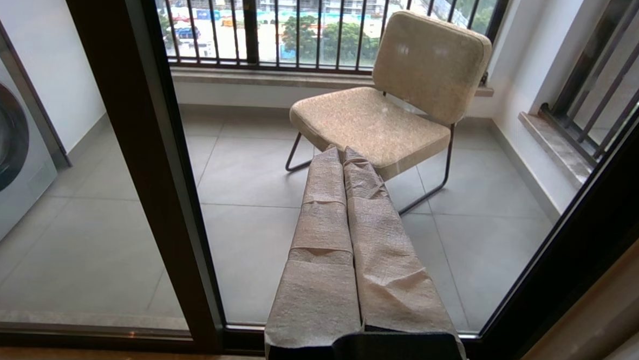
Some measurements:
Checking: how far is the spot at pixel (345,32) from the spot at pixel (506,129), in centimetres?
111cm

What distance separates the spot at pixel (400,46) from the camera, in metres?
1.70m

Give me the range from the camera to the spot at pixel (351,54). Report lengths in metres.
2.20m

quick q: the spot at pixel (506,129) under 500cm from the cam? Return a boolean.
true

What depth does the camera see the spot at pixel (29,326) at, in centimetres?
119cm

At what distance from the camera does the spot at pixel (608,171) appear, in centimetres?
66cm

